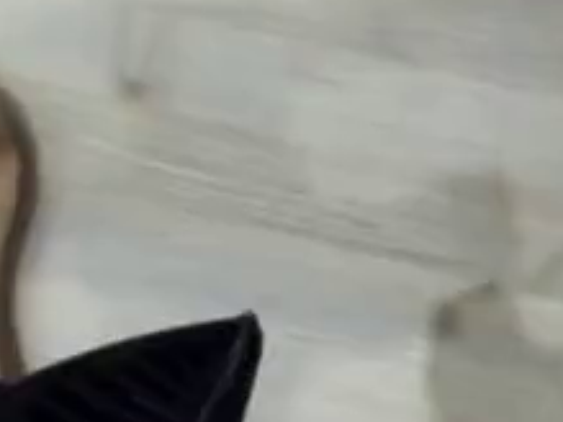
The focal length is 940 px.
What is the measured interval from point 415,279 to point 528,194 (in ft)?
0.22

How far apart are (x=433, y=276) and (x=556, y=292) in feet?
0.19

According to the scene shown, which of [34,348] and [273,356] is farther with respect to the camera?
[34,348]

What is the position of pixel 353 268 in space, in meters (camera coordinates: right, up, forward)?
(0.034, -0.027, 0.444)

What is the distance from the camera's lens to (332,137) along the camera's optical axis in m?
0.45

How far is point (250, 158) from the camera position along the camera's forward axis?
1.511 ft

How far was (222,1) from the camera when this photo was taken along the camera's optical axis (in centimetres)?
46.9

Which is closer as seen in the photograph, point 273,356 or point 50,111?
point 273,356

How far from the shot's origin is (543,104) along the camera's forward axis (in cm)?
42.3

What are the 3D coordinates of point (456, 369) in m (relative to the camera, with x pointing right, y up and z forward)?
(0.080, -0.073, 0.427)

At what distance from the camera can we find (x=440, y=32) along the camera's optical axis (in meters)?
0.44

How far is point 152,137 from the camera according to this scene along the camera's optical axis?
475mm

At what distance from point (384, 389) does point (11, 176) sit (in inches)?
7.99

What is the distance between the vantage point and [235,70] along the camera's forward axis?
1.526 feet

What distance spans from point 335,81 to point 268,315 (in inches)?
4.55

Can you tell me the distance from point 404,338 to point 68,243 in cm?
17.2

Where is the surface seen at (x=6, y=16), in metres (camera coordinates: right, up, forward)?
(-0.132, 0.095, 0.500)

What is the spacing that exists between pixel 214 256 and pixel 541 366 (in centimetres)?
16.4

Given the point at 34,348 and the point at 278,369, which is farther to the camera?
the point at 34,348

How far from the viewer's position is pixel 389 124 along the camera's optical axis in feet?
1.45

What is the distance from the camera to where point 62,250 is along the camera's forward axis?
48.5cm
